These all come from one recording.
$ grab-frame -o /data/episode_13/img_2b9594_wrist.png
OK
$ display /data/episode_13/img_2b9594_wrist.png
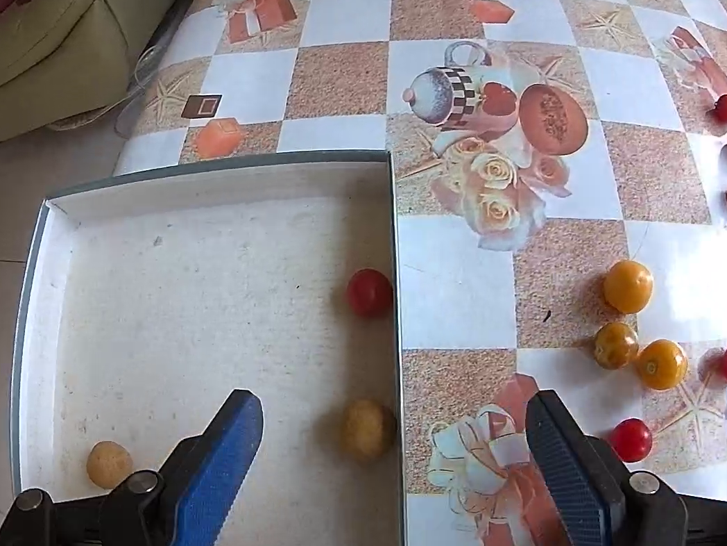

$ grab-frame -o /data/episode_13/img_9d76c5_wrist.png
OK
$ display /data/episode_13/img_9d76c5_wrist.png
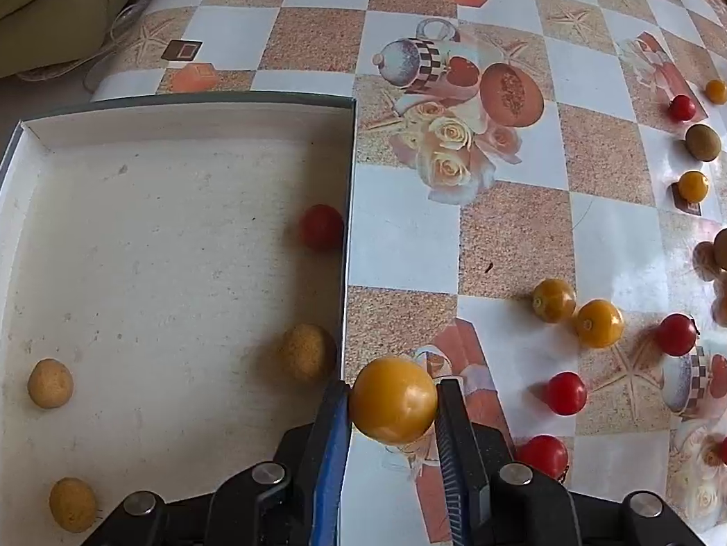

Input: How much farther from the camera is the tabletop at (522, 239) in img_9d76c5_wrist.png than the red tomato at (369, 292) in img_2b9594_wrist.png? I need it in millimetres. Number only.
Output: 32
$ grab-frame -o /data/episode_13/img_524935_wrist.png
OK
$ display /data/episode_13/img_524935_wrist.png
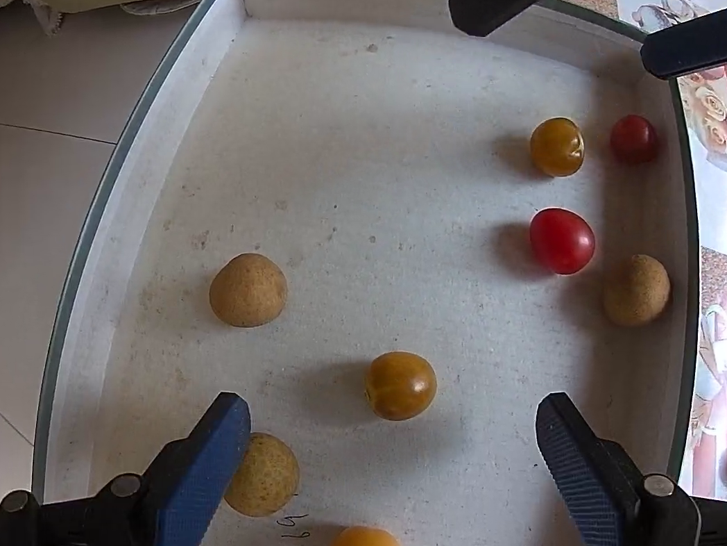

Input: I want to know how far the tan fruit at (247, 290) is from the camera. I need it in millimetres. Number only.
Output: 127
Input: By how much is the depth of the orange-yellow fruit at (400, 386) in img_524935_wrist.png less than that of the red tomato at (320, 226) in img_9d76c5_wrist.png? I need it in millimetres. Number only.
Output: 66
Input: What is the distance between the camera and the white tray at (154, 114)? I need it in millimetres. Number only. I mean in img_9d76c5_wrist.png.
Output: 192
